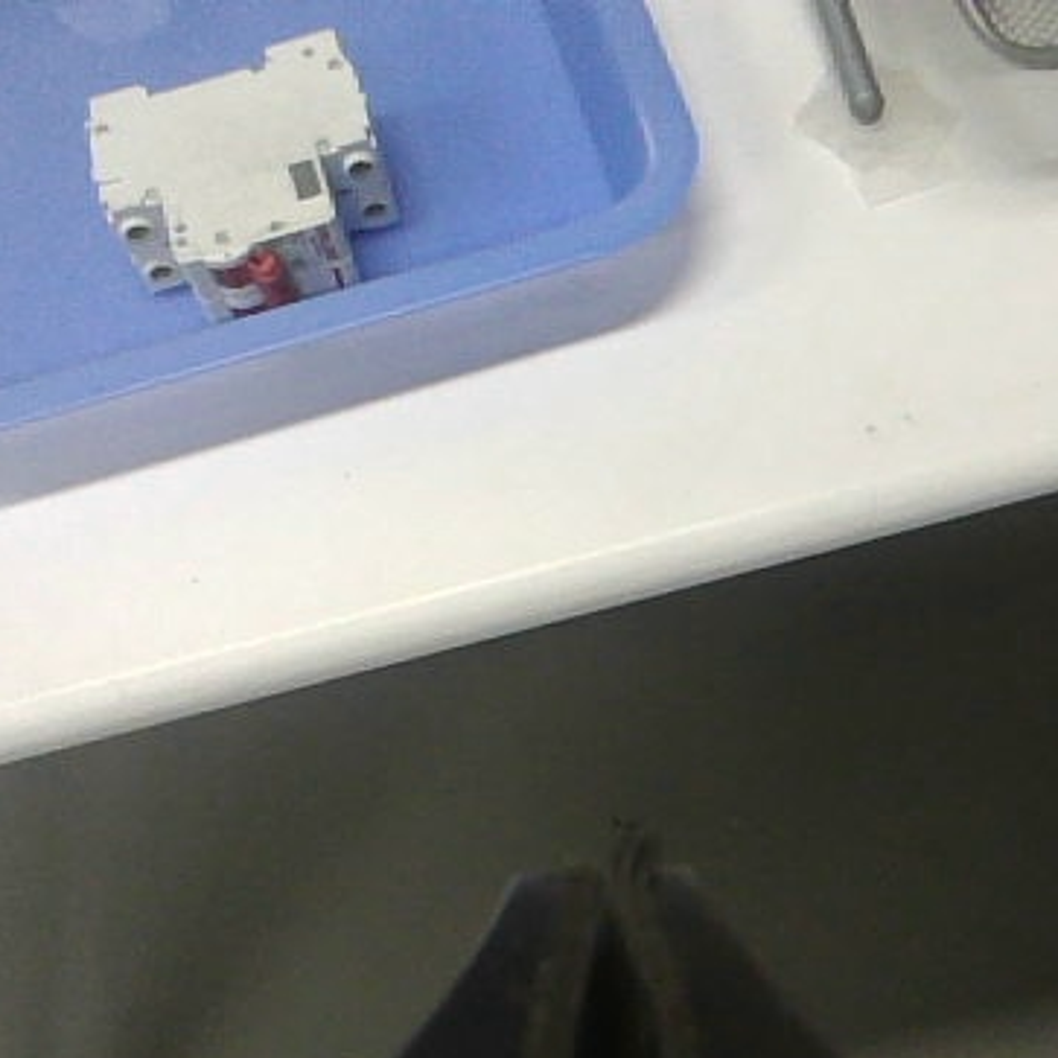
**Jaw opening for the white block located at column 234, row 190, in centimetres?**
~7.4 cm

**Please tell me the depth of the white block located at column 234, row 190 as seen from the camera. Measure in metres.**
~0.382 m

